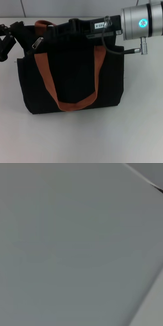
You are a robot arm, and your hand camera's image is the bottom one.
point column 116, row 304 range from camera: 75.4 centimeters
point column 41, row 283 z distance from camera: 70.3 centimeters
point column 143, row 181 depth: 75.6 centimeters
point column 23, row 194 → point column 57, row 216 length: 7.0 centimeters
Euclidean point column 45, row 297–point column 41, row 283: 2.7 centimeters
